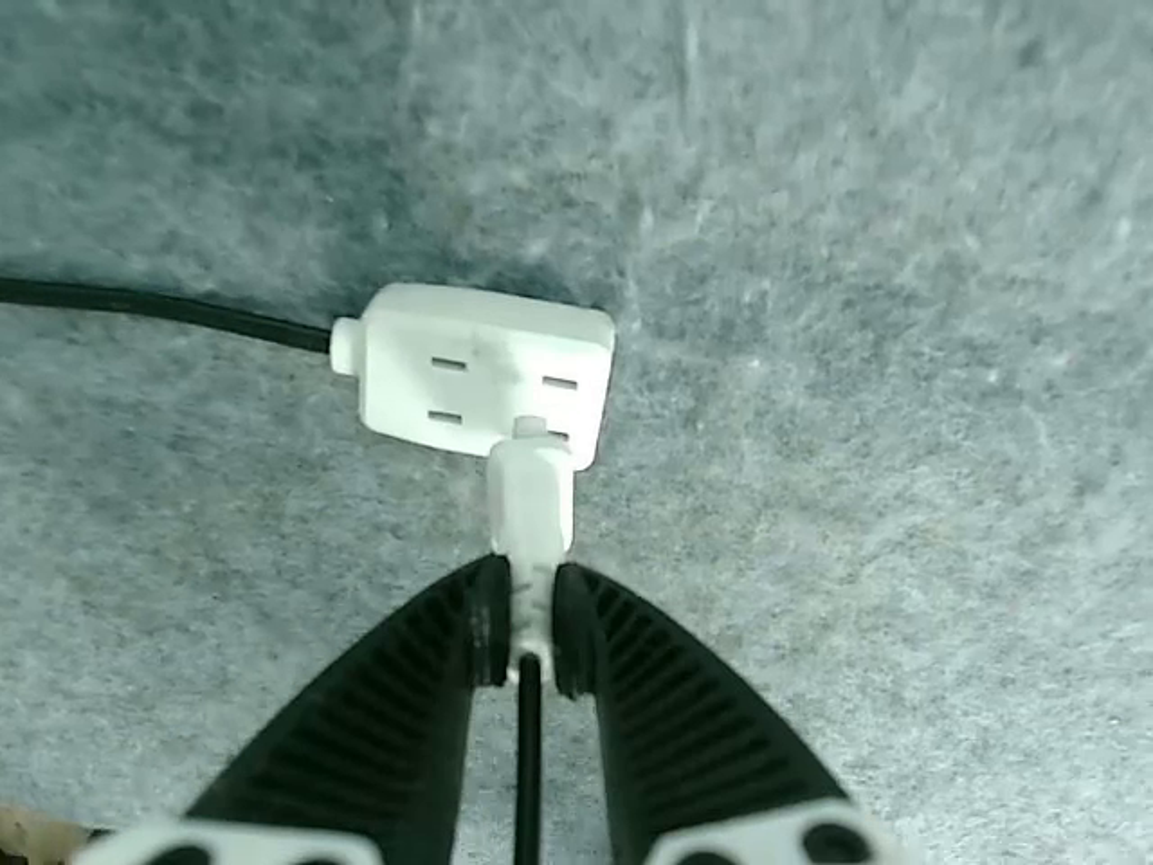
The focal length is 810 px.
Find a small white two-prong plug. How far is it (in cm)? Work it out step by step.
Location: (530, 505)
Edges: (529, 437), (529, 653)
Size in pixels = 653 − 437 = 216 px
Physical size ≈ 3.5 cm
Distance from the camera = focal length × physical size ÷ size in pixels = 810 × 3.5 ÷ 216 = 13.1 cm
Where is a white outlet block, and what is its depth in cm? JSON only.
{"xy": [481, 370], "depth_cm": 15.9}
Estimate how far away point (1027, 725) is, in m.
0.231
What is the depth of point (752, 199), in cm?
16.0
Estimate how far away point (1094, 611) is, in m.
0.211
